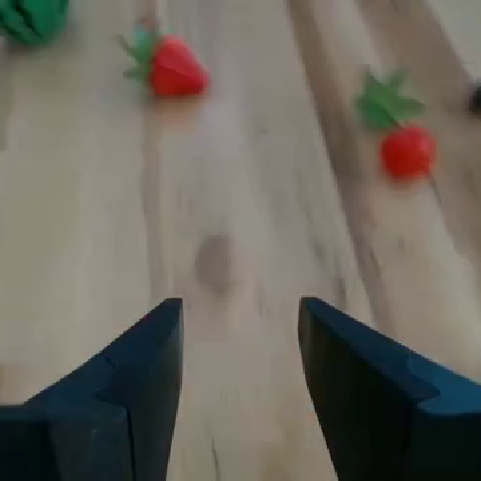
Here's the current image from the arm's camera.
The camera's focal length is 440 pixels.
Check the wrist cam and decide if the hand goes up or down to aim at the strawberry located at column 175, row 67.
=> up
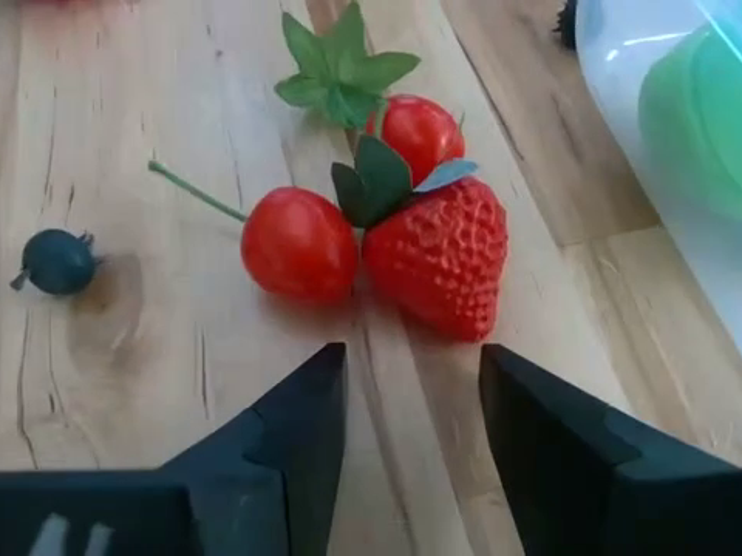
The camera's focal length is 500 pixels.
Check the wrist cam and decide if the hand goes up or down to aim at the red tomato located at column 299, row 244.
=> up
